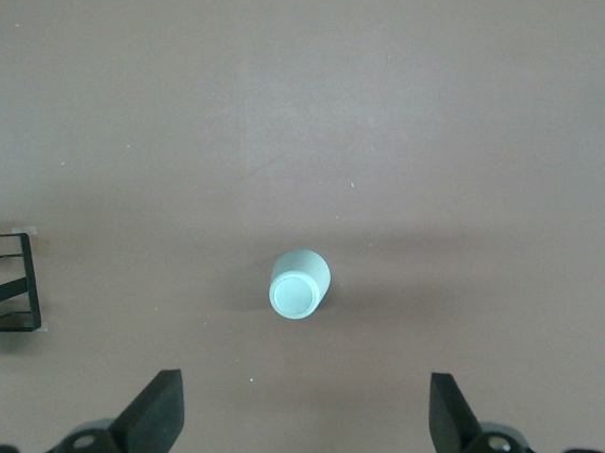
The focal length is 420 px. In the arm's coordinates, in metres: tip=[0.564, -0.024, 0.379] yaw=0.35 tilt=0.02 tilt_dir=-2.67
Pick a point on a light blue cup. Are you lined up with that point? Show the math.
Light blue cup: at (300, 277)
Spot straight below the gripper: (333, 241)
Offset right in the image ≈ -0.033 m
Offset up in the image ≈ -0.027 m
Image right, in the arm's axes = (cos(yaw), sin(yaw)) = (cos(0.35), sin(0.35)) = (0.939, 0.343)
Image up, in the arm's axes = (-sin(yaw), cos(yaw)) = (-0.343, 0.939)
Move = offset right × image right + offset up × image up = -0.033 × (0.939, 0.343) + (-0.027) × (-0.343, 0.939) = (-0.022, -0.037) m
New position = tip + move = (0.564, -0.024) + (-0.022, -0.037) = (0.542, -0.061) m
Distance to move = √((-0.022)² + (-0.037)²) = 0.043 m
Lined up (within 0.02 m)? 0.043 ≥ 0.02, so no
